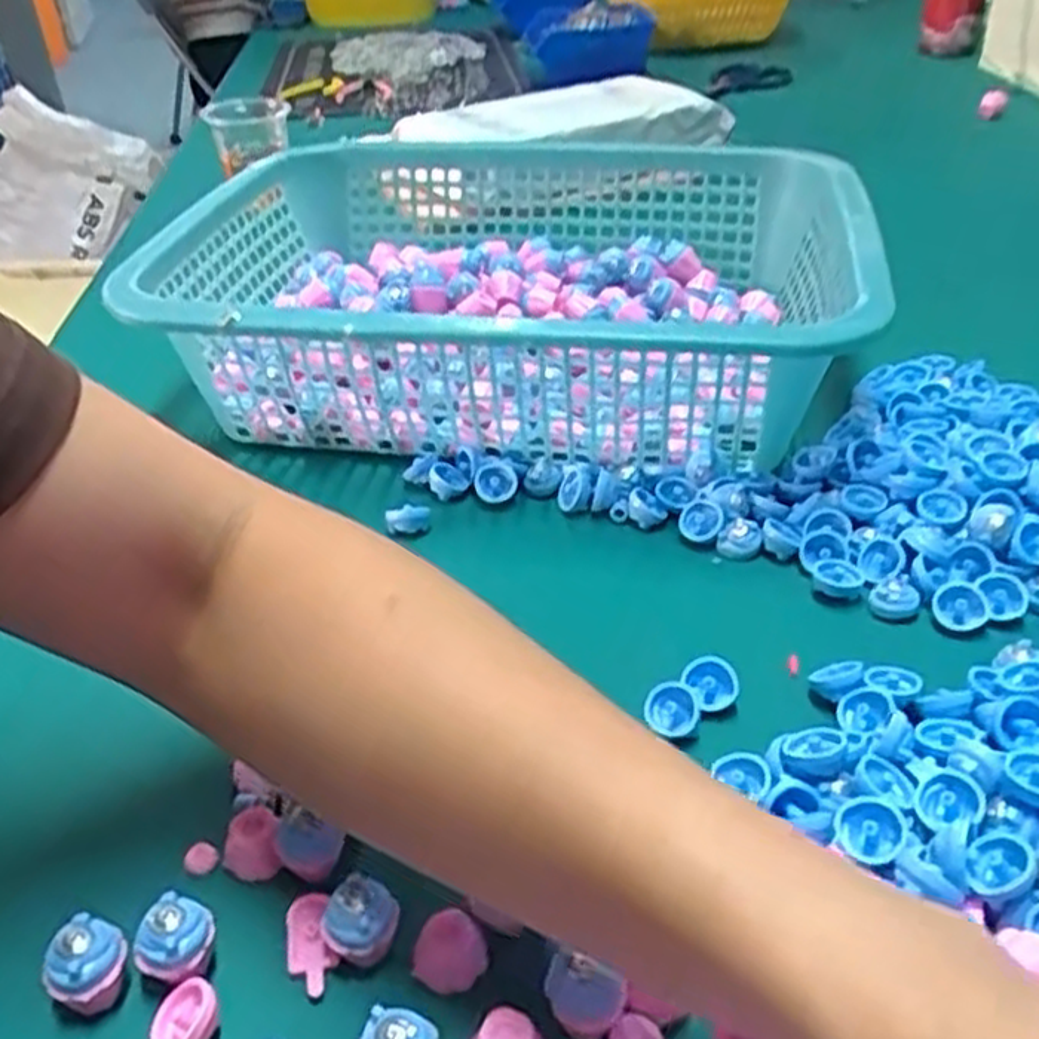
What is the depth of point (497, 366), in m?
0.489
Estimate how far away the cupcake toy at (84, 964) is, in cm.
26.9
